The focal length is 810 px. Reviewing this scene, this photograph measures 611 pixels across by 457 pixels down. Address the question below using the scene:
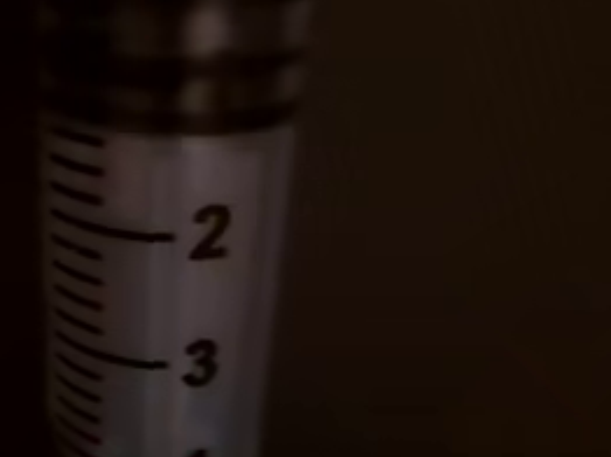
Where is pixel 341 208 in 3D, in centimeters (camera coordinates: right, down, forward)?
(0.5, -0.3, 11.5)

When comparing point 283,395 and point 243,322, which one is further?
point 283,395

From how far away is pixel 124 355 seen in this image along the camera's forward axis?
0.085 meters

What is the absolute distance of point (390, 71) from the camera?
11.0cm

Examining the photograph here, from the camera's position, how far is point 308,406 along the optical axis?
0.125 metres

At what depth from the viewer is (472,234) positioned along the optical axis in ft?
0.396

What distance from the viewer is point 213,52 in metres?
0.076

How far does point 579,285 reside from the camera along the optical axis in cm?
12.7

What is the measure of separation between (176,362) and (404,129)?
4.6cm

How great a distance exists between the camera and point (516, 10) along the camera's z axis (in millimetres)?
111

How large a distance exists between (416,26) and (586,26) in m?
0.021

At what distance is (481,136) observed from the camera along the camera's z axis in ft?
0.380

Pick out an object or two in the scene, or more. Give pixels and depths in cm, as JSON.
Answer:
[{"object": "syringe", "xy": [169, 292], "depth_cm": 8.3}]

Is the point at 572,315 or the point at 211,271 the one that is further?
the point at 572,315

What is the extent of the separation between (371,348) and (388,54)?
0.137 feet

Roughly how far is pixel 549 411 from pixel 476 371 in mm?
14

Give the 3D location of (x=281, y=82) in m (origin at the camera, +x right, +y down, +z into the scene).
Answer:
(-0.003, -0.014, 0.083)
